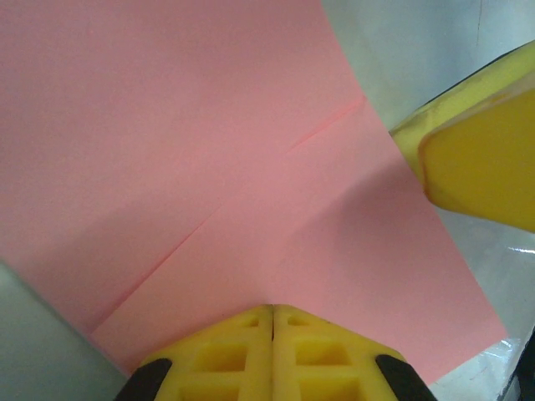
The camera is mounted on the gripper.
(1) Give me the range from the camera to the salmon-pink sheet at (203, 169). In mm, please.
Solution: 79 mm
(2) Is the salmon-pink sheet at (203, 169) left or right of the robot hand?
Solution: left
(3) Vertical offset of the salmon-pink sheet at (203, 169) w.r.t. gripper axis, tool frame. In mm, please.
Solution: up 44 mm
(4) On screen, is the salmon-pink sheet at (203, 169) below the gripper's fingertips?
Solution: no
